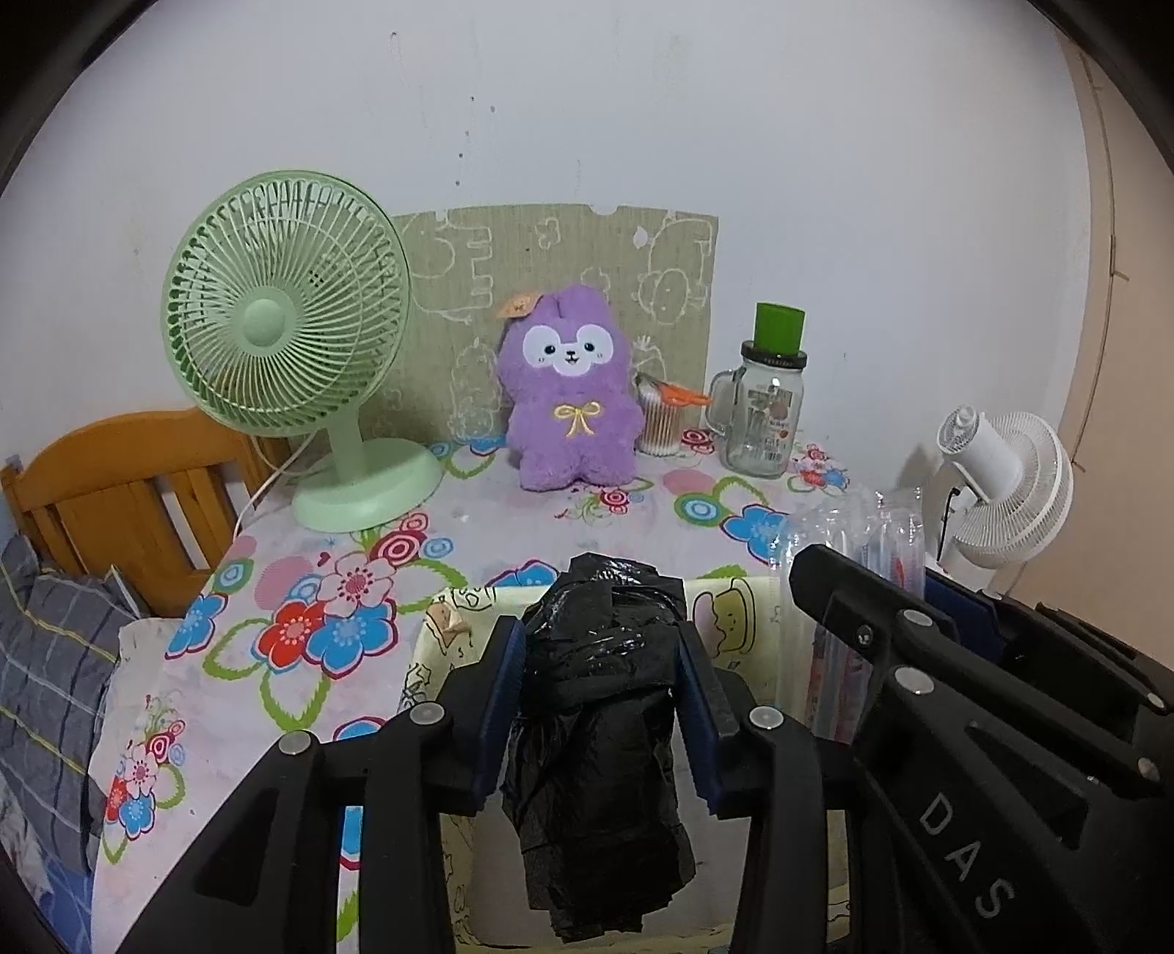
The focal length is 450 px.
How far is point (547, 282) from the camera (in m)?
0.462
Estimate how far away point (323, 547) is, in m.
0.361
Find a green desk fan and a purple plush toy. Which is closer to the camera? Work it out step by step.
Green desk fan: at (287, 296), depth ≈ 23.0 cm
Purple plush toy: at (577, 422), depth ≈ 41.8 cm
Compare the depths: 23.0 < 41.8
Closer to the camera: green desk fan
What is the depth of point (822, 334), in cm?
53.6
